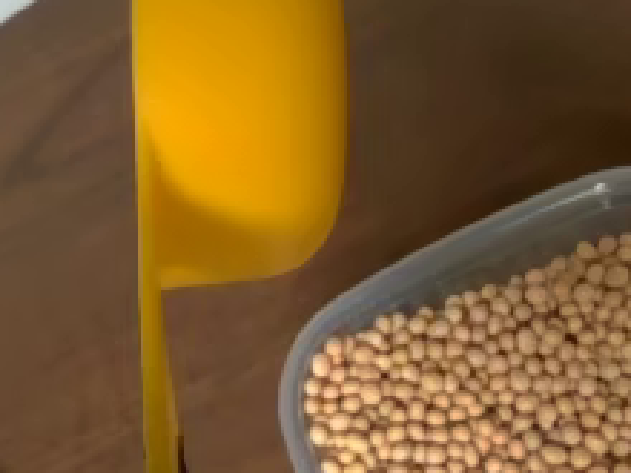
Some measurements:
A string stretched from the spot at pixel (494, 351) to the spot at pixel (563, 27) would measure 17.2 cm.
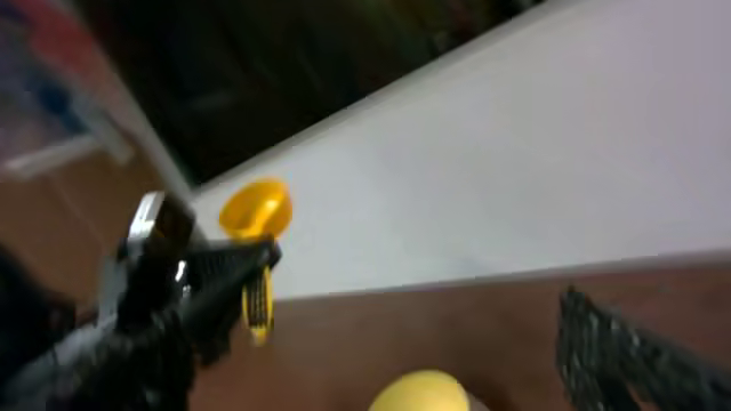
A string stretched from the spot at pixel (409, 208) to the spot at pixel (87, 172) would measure 80.4 cm.
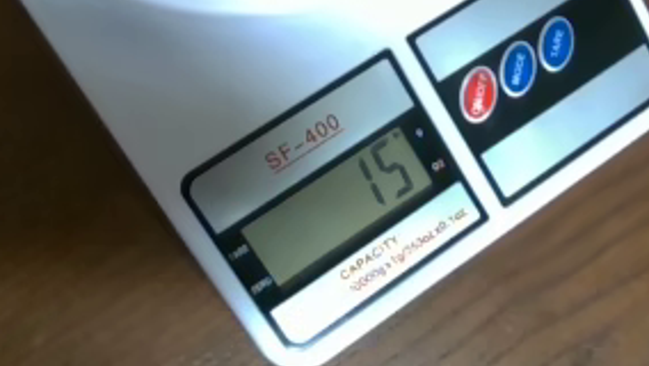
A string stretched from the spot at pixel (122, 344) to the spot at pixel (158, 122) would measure 6.3 cm.
